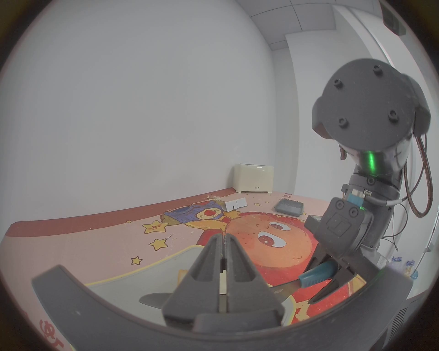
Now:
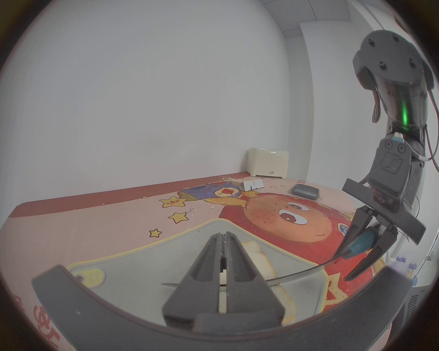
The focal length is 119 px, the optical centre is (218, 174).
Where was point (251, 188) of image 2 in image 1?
[233, 208]
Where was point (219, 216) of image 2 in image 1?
[197, 242]
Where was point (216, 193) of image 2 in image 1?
[198, 216]
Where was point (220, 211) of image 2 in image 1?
[199, 236]
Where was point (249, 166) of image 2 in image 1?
[234, 182]
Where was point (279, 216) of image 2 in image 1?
[258, 240]
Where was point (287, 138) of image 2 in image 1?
[274, 150]
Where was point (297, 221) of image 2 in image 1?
[275, 244]
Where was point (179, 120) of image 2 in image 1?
[162, 143]
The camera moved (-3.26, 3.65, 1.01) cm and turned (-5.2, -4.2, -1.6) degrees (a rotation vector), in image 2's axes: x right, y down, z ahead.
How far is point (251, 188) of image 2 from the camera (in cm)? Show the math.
Match in image 1: (233, 208)
Lens distortion: small
Corrected for the turn = (233, 208) rotated by (5.2, 4.2, 1.6) degrees = (241, 197)
Shift in x = 241 - 251 = -10 px
Pixels from centre = 241 - 218 = 23 px
Depth = (focal length × move right - pixels from centre × move ahead) / shift = (119 × (-3.26) - 23 × 1.01) / (-10) = (-387.94 - 23.23) / (-10) = -411.17 / (-10) = 41.1 cm
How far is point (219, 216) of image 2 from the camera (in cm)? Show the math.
Match in image 1: (197, 242)
Lens distortion: too large to triangulate
Estimated depth ≈ 23.6 cm
